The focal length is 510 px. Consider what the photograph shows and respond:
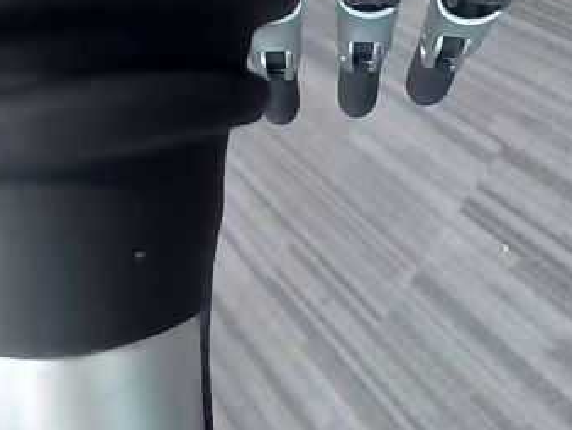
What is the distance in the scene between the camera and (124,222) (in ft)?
0.187

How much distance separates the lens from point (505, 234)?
2.122 feet

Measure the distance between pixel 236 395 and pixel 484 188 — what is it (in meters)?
0.594

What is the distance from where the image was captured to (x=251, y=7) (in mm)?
62

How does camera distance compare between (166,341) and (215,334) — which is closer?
(166,341)

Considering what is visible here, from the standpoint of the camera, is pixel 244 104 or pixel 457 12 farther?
pixel 457 12

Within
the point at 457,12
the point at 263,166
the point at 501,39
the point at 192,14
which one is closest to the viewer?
the point at 192,14

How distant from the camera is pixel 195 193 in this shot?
2.50 inches

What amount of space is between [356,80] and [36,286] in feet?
0.483

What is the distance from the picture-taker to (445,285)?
0.694 meters

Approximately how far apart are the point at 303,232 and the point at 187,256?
32.52 inches

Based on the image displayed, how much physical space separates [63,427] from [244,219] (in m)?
0.944

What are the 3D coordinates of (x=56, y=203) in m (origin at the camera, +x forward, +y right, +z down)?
(0.054, -0.024, -0.001)

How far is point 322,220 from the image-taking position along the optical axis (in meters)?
0.863

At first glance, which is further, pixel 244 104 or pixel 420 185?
pixel 420 185

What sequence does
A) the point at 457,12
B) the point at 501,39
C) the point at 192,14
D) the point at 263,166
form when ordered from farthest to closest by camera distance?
the point at 263,166
the point at 501,39
the point at 457,12
the point at 192,14

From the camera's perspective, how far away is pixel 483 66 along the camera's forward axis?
700mm

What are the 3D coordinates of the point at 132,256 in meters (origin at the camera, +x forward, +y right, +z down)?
(0.058, -0.017, 0.005)

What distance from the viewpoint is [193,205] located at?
6.4 centimetres

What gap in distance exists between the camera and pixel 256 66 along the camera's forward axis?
148 millimetres

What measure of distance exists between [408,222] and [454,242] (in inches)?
3.09

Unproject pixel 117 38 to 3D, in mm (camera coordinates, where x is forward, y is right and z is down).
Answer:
(53, -17, -18)

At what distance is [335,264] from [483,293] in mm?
248
